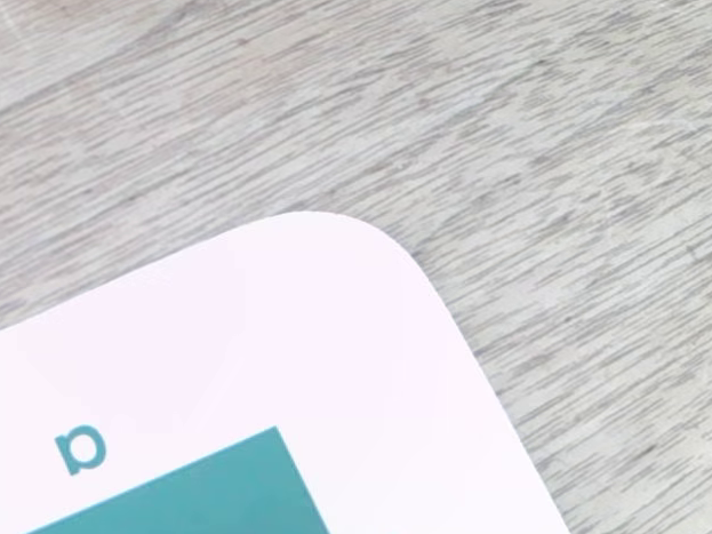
<question>I'd like the distance from the camera to the spot at [58, 462].</question>
<answer>14.2 cm</answer>
<question>How far away does the spot at [637, 237] sit from the point where this was shot?</question>
<answer>16.0 cm</answer>
<question>How far back from the lens is the spot at [589, 215]?</question>
<answer>16.0 cm</answer>
<question>The spot at [58, 462] from the spot at [637, 237], distance?</question>
<answer>7.0 cm</answer>
<question>Please give distance of the spot at [327, 285] from the spot at [65, 471].</question>
<answer>3.4 cm</answer>
<question>What distance is the spot at [65, 471] from the camera at?</question>
<answer>14.1 cm</answer>
